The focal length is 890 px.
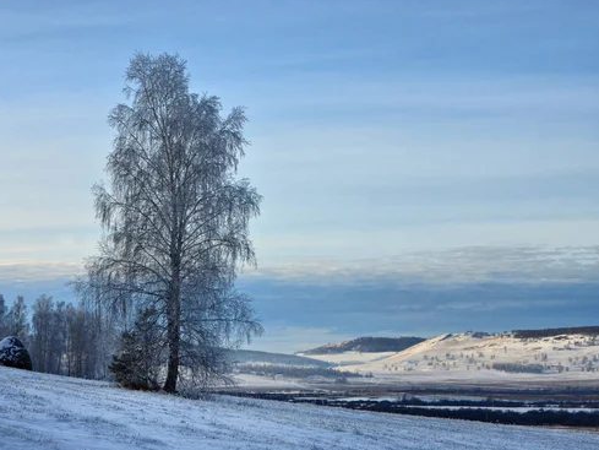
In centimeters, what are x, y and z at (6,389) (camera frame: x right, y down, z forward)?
(-1025, 575, 3122)

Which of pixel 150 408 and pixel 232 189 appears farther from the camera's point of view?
pixel 232 189

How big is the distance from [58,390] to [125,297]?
783 cm

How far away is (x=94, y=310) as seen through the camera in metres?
42.4

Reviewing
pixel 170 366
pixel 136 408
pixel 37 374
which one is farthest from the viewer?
pixel 37 374

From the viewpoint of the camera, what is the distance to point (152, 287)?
42077 millimetres

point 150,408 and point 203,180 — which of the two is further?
point 203,180

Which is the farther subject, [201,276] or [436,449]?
[201,276]

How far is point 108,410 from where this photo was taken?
28.7 m

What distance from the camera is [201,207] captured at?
140 ft

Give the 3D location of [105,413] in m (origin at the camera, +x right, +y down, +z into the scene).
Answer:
(-5.96, 5.81, 27.39)

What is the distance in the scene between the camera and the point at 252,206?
43.4 m

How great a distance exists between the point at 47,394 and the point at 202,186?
14.5 meters

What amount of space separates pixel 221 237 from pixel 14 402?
17.4m

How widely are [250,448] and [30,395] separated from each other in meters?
9.39

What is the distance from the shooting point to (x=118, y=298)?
136ft

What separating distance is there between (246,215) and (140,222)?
5.11 metres

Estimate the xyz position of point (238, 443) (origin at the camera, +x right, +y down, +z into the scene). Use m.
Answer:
(-1.73, 6.16, 25.03)

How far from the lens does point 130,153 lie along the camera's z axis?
4296cm

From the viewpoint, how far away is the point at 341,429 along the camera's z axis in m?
34.7

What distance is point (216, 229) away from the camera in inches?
1682

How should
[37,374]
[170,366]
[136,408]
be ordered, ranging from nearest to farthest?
[136,408]
[170,366]
[37,374]

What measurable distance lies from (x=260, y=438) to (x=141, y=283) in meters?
16.3
